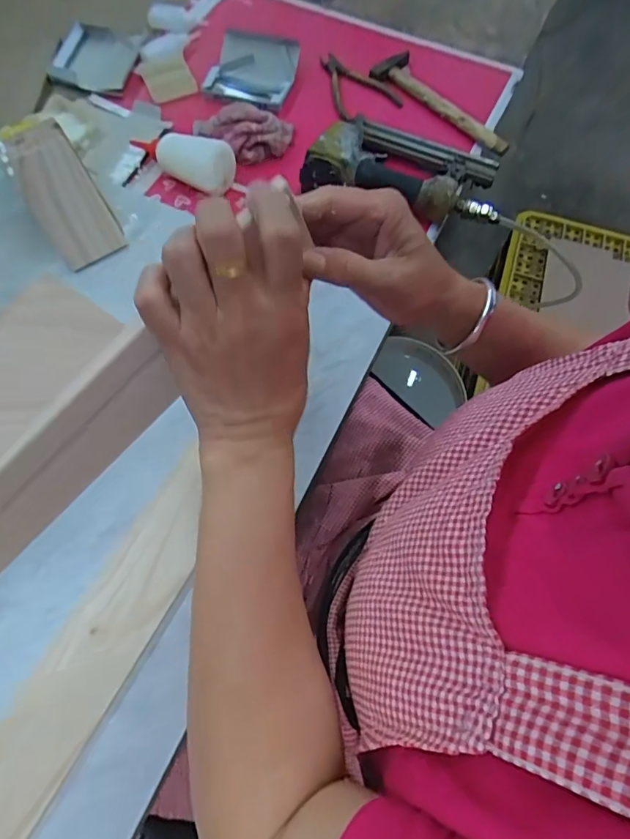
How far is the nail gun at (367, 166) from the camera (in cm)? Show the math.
Edges: (300, 171), (500, 218)
Actual span parallel to the image plane ≈ 27.1 cm
Span in pixels = √((500 - 300)² + (218 - 171)²) = 205 px
Focal length ≈ 480 px
Depth = focal length · actual span / span in pixels = 480 · 27.1 / 205 = 63.5 cm
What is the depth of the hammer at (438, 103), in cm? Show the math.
Edges: (376, 63), (508, 147)
Actual span parallel to the image plane ≈ 23.2 cm
Span in pixels = √((508 - 376)² + (147 - 63)²) = 156 px
Depth = focal length · actual span / span in pixels = 480 · 23.2 / 156 = 71.4 cm
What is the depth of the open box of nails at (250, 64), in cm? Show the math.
Edges: (210, 68), (291, 88)
Actual span parallel to the image plane ≈ 12.9 cm
Span in pixels = √((291 - 210)² + (88 - 68)²) = 83 px
Depth = focal length · actual span / span in pixels = 480 · 12.9 / 83 = 74.6 cm
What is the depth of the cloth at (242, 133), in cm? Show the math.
Edges: (192, 125), (293, 135)
Actual span parallel to the image plane ≈ 14.3 cm
Span in pixels = √((293 - 192)² + (135 - 125)²) = 101 px
Depth = focal length · actual span / span in pixels = 480 · 14.3 / 101 = 68.0 cm
